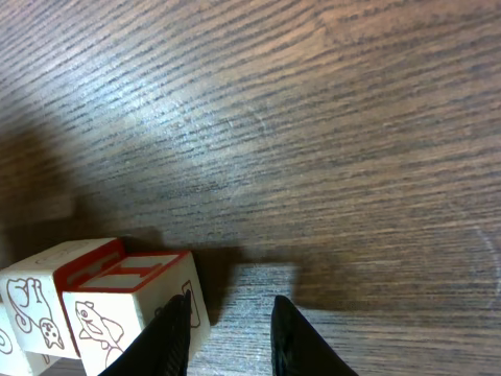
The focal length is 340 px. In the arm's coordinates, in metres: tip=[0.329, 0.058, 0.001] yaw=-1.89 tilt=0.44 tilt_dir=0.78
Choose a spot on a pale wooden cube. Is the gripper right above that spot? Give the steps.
Pale wooden cube: pixel (9, 360)
Spot straight below the gripper: (248, 287)
Gap right in the picture ≈ -0.083 m
Gap up in the picture ≈ -0.036 m
Picture right, in the arm's axes = (cos(yaw), sin(yaw)) = (cos(-1.89), sin(-1.89)) = (-0.314, -0.949)
Picture up, in the arm's axes = (-sin(yaw), cos(yaw)) = (0.949, -0.314)
Move = gap right · picture right + gap up · picture up = -0.083 · (-0.314, -0.949) + (-0.036) · (0.949, -0.314) = (-0.008, 0.090) m
New position = tip + move = (0.329, 0.058) + (-0.008, 0.090) = (0.321, 0.148) m
Distance to move = √((-0.008)² + 0.090²) = 0.090 m
Lined up (within 0.02 m)? 0.090 ≥ 0.02, so no
